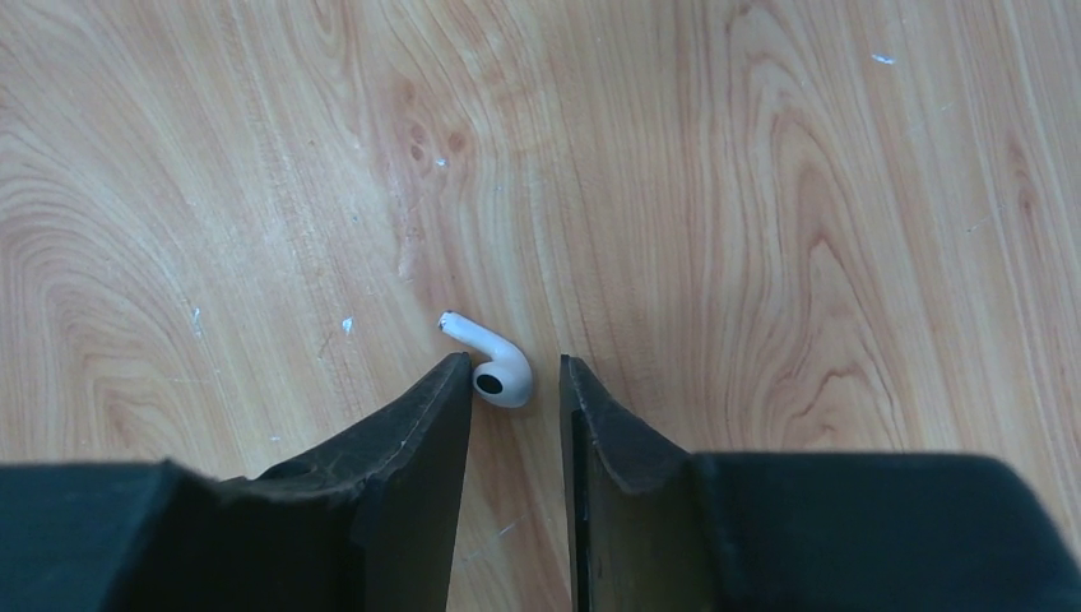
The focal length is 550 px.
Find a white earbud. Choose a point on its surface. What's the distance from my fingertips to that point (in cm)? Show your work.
Where the fingertips would meet: at (513, 369), depth ≈ 14.9 cm
White earbud: at (492, 364), depth ≈ 15.0 cm
Forward = object depth - fingertip depth = 15.0 - 14.9 = 0.1 cm
Right of the fingertips ≈ -0.6 cm
Down from the fingertips ≈ -0.1 cm
Distance = √(forward² + right² + down²) = √(0.1² + (-0.6)² + (-0.1)²) = 0.6 cm
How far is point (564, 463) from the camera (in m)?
0.151
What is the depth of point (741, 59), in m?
0.158
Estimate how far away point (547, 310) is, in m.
0.155
